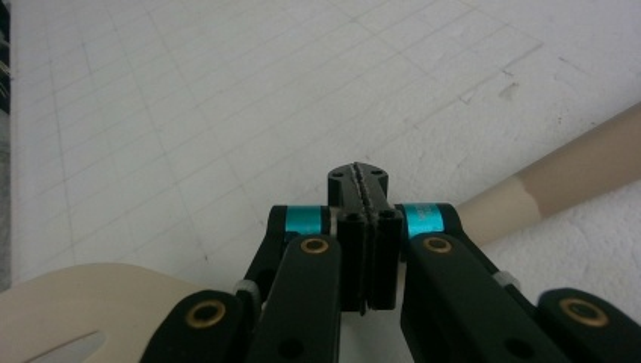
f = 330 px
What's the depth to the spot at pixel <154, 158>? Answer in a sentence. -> In camera coordinates, the spot at pixel <154, 158> has a depth of 6.0 inches.
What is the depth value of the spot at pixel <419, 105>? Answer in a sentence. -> The camera sees the spot at pixel <419, 105> at a depth of 5.4 inches.
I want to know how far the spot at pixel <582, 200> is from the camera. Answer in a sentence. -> The camera's distance to the spot at pixel <582, 200> comes out to 3.9 inches.
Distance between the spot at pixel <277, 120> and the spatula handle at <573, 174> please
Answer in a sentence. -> Measured point to point, the spot at pixel <277, 120> and the spatula handle at <573, 174> are 4.3 inches apart.
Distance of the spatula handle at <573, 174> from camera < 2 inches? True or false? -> False.
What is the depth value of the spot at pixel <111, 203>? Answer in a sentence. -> The camera sees the spot at pixel <111, 203> at a depth of 5.6 inches.
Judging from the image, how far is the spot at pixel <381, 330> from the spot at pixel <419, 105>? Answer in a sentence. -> The actual distance between the spot at pixel <381, 330> and the spot at pixel <419, 105> is close to 3.5 inches.
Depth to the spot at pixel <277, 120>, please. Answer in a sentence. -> Measured from the camera, the spot at pixel <277, 120> is 5.9 inches away.
